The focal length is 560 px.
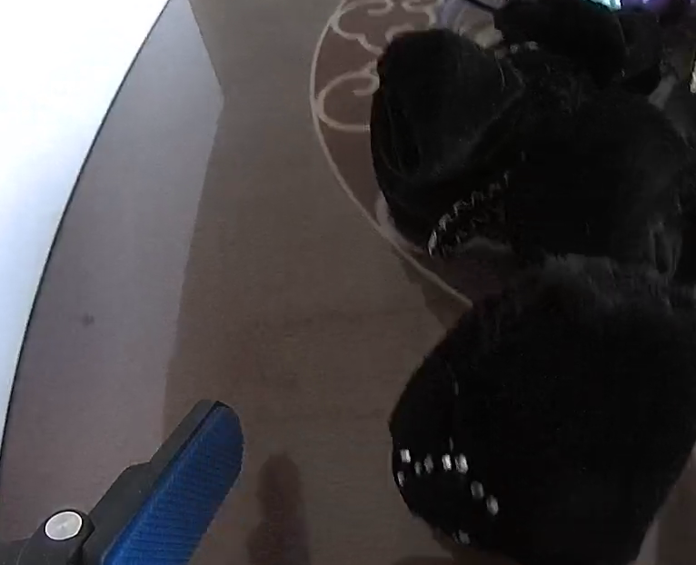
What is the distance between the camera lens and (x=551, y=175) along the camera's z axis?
116mm

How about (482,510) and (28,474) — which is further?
(28,474)

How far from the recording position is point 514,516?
0.074 m

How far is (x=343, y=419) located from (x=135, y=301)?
0.078 meters

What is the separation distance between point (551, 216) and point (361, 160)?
0.081 m

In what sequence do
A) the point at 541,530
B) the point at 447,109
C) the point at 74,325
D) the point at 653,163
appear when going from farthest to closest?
1. the point at 74,325
2. the point at 447,109
3. the point at 653,163
4. the point at 541,530

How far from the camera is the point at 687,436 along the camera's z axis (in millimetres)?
68

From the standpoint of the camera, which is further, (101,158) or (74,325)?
(101,158)

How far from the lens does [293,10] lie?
0.808 feet

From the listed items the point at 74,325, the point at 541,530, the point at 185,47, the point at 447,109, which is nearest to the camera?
the point at 541,530

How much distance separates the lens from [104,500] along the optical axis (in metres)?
0.083

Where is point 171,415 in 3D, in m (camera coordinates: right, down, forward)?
(-0.049, 0.036, 0.144)

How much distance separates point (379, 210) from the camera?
0.167 m

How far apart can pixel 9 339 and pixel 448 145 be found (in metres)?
0.151

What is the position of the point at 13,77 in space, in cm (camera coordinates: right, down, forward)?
(-12.4, -6.8, 16.4)

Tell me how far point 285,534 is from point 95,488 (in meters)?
0.057

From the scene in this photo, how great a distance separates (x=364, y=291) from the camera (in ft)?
0.500

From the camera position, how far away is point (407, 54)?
4.79 inches

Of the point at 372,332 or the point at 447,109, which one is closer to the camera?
the point at 447,109

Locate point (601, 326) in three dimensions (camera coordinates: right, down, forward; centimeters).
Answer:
(3.3, 0.6, 6.9)

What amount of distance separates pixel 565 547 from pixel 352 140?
0.147 metres

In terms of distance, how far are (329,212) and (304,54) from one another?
91 millimetres

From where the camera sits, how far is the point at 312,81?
0.687ft
